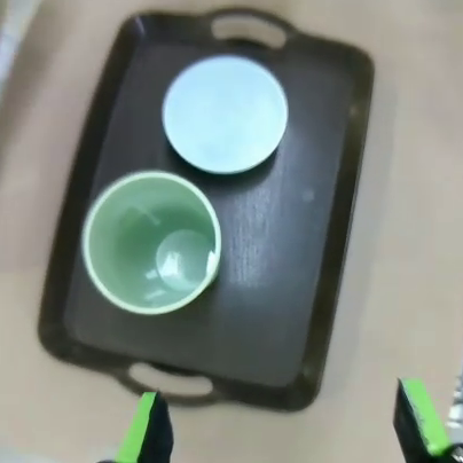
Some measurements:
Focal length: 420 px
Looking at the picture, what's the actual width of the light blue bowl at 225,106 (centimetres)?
11.6 cm

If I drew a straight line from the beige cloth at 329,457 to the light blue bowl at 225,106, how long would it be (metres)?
0.370 m

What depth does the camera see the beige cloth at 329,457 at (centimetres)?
40.3 cm

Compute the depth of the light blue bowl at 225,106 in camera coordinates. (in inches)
14.6 in

